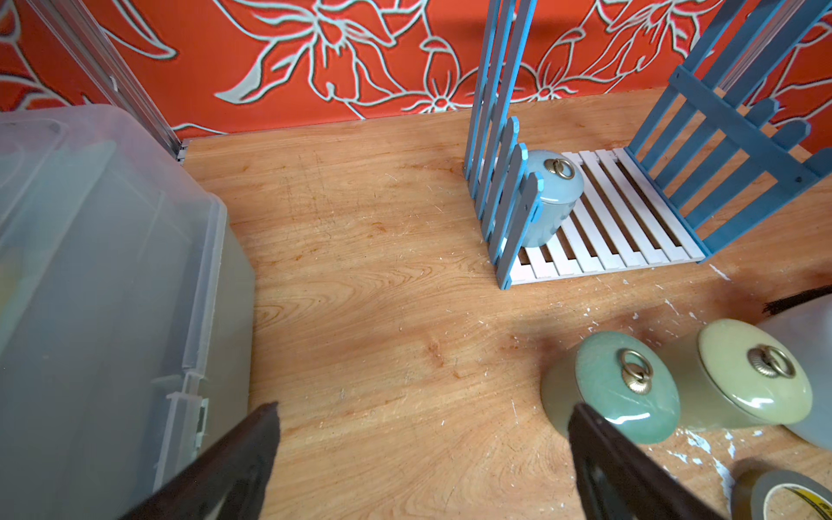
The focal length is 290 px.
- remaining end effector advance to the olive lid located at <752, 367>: 10.7 cm
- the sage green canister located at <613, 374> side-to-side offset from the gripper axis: right 15.1 cm
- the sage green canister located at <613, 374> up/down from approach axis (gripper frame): down 9.6 cm
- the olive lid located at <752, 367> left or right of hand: right
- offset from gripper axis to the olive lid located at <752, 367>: right 26.7 cm and down 9.6 cm
